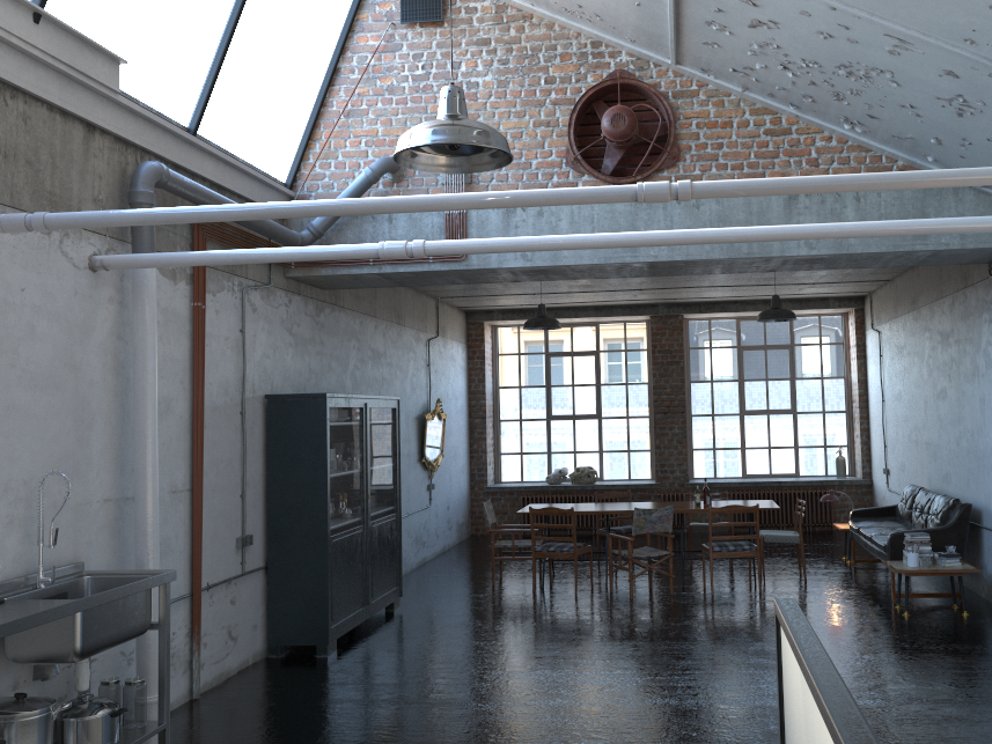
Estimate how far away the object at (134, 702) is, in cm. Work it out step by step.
Edges: (134, 677), (134, 726)
True span: about 28.8 cm
Span in the image = 726 - 677 = 49 px
Focal length: about 1030 px
Depth = focal length * true span / span in the image = 1030 * 28.8 / 49 = 605.4 cm
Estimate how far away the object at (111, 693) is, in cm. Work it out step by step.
Edges: (117, 676), (117, 704)
True span: about 16.6 cm
Span in the image = 704 - 676 = 28 px
Depth = focal length * true span / span in the image = 1030 * 16.6 / 28 = 610.6 cm
